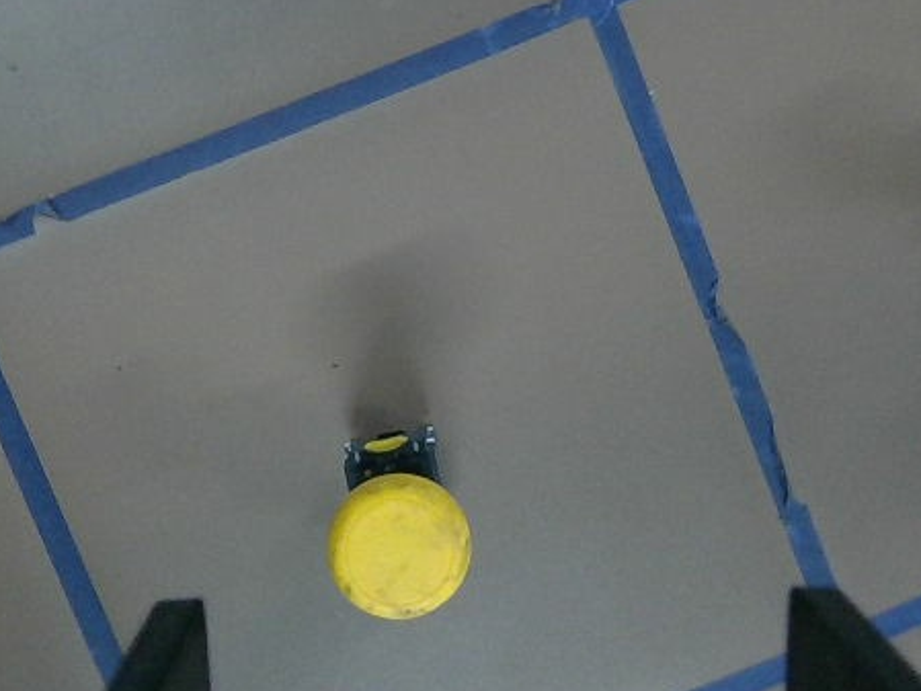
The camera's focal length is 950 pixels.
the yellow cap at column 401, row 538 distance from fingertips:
9.6 centimeters
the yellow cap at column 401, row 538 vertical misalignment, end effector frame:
down by 2.3 centimeters
